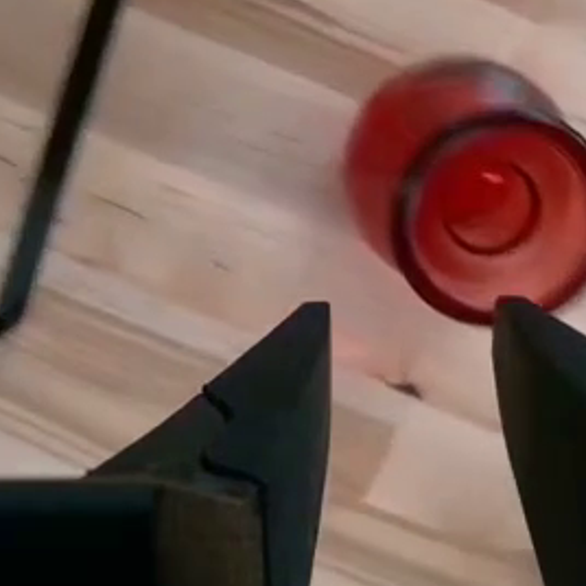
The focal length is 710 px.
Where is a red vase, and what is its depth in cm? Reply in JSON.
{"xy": [475, 178], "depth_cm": 14.3}
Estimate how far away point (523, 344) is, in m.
0.088
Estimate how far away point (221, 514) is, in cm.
4.5
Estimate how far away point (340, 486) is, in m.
0.260
